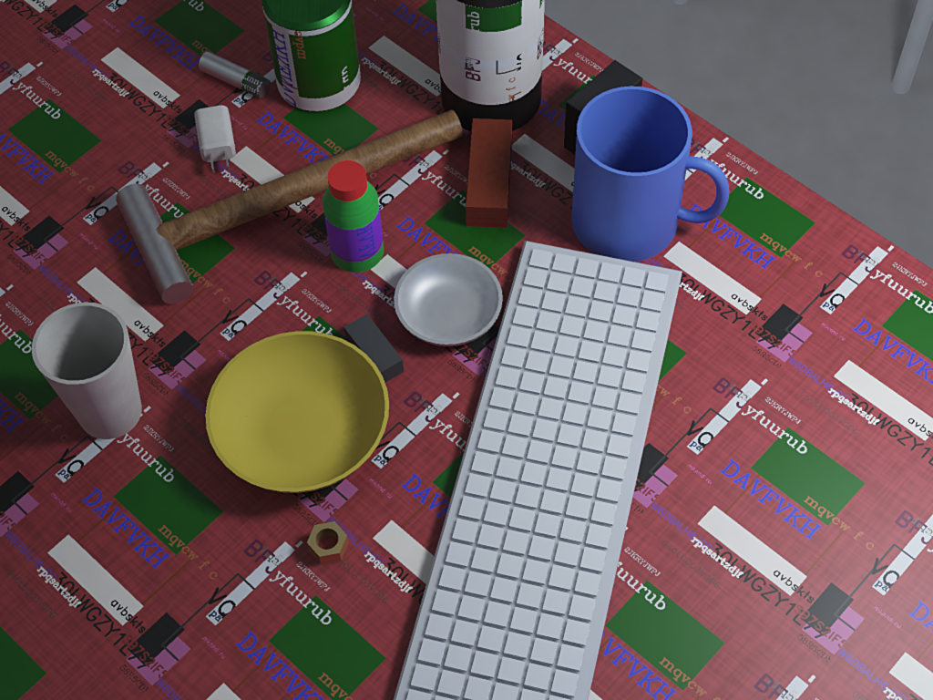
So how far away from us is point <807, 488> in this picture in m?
1.18 m

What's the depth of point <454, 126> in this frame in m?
1.34 m

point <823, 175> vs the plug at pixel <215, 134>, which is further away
point <823, 175>

